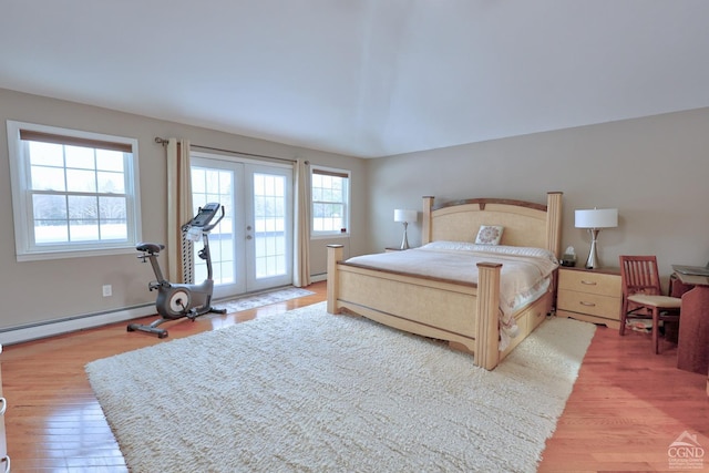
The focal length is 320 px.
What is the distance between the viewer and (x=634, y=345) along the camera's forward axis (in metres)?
3.01

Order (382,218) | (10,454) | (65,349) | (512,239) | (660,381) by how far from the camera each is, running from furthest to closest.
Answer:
(382,218) → (512,239) → (65,349) → (660,381) → (10,454)

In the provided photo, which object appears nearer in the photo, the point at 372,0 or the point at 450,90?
the point at 372,0

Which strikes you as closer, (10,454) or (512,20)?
(10,454)

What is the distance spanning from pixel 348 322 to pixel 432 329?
0.99 metres

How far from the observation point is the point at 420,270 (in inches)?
123

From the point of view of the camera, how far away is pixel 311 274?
5570 mm

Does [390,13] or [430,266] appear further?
[430,266]

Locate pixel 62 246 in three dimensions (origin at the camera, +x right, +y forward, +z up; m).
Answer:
(-2.99, 3.24, -0.10)

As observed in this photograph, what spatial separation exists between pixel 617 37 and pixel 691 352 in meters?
2.61

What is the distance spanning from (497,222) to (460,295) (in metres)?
2.28

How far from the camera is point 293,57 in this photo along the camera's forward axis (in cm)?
300

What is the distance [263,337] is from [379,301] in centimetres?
123

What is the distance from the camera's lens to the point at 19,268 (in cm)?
301

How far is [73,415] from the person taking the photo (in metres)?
1.96

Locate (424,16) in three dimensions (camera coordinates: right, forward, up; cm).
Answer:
(58, 261, 181)

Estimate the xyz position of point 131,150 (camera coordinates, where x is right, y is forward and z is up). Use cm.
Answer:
(-253, 359, 98)

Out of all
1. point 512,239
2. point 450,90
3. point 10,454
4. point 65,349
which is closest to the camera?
point 10,454

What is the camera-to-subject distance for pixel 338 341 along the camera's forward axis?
9.90 feet

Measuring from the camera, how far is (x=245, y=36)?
2.68m

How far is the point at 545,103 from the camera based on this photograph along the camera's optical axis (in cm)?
358

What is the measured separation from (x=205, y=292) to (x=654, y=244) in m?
5.19

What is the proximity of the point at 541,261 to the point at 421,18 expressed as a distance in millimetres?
2795
